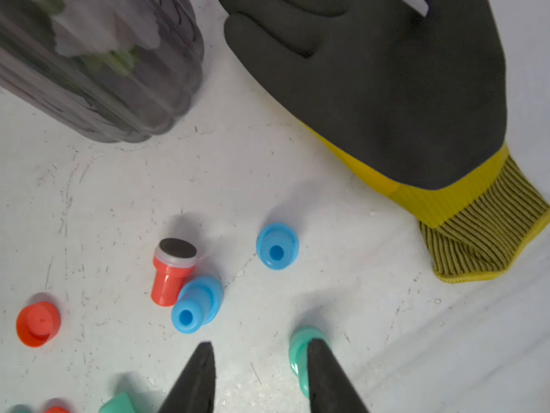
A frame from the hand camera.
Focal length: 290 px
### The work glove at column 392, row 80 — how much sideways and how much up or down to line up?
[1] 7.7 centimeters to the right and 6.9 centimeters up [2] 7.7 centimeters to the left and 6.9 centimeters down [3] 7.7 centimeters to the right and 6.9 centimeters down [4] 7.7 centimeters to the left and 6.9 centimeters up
1

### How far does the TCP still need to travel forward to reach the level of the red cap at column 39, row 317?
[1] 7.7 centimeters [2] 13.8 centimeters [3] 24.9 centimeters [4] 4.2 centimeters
1

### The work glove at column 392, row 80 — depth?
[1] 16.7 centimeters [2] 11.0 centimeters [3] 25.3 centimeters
1

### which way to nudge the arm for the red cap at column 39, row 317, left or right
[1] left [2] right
1

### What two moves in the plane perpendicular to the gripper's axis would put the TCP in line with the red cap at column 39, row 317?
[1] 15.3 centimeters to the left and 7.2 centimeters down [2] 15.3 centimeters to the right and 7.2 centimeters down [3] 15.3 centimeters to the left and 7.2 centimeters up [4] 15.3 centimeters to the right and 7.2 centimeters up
1

